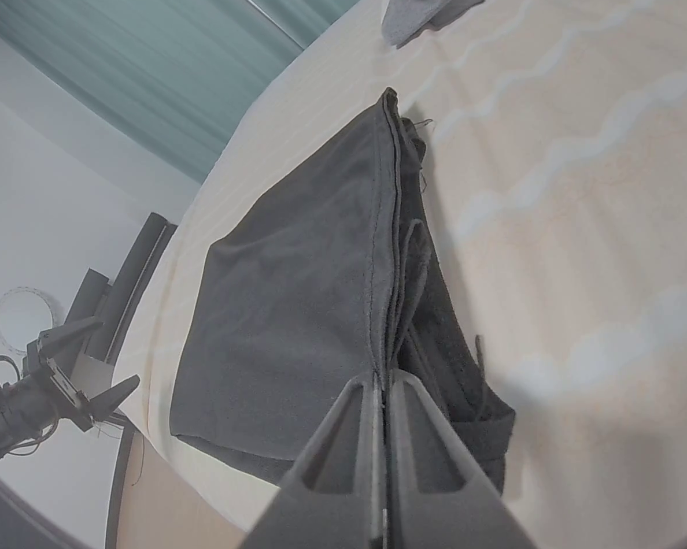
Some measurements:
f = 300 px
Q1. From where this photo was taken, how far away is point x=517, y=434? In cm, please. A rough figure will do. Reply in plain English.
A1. Point x=517, y=434 appears at a camera distance of 8 centimeters.

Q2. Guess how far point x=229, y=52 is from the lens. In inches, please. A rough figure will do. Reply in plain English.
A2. From the viewpoint of this photo, point x=229, y=52 is 55 inches away.

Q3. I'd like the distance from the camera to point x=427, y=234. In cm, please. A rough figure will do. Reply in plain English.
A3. In camera coordinates, point x=427, y=234 has a depth of 13 centimeters.

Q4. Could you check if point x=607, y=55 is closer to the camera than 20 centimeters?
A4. yes

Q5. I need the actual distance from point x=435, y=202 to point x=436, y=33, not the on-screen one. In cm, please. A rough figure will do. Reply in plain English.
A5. The segment joining point x=435, y=202 and point x=436, y=33 has a length of 23 centimeters.

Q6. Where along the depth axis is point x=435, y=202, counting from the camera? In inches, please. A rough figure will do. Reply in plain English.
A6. Point x=435, y=202 lies at roughly 6 inches from the camera.

